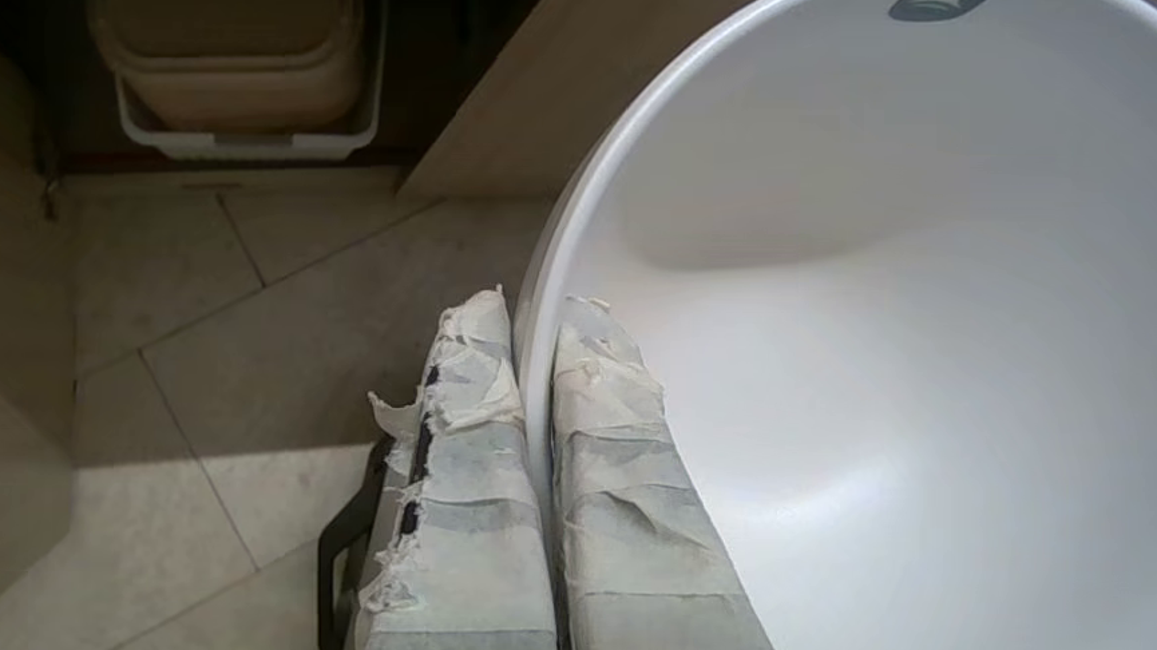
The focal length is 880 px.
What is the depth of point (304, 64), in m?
0.77
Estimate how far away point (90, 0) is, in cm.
76.1
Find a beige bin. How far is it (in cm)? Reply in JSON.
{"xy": [226, 44], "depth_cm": 76.1}
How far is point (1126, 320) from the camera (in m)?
0.16
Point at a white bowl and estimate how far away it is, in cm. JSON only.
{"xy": [928, 225], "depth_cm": 16.3}
